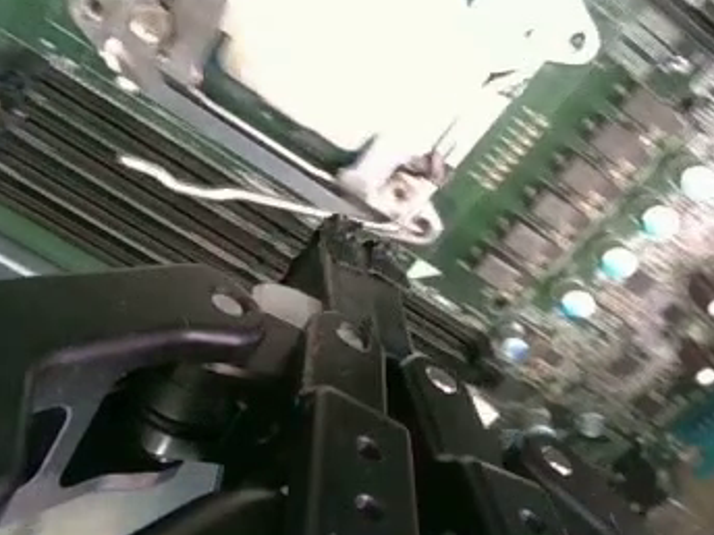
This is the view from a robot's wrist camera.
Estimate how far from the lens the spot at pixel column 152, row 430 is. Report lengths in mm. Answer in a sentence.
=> The estimated depth of the spot at pixel column 152, row 430 from the camera is 104 millimeters.
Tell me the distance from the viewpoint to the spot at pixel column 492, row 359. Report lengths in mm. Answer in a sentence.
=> Seen from the camera, the spot at pixel column 492, row 359 lies at a depth of 224 millimeters.
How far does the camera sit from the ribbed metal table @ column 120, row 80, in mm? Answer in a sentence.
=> This image doesn't seem to have a ribbed metal table in it.
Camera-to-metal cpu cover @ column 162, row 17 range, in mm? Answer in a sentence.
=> In camera coordinates, the metal cpu cover @ column 162, row 17 has a depth of 179 millimeters.
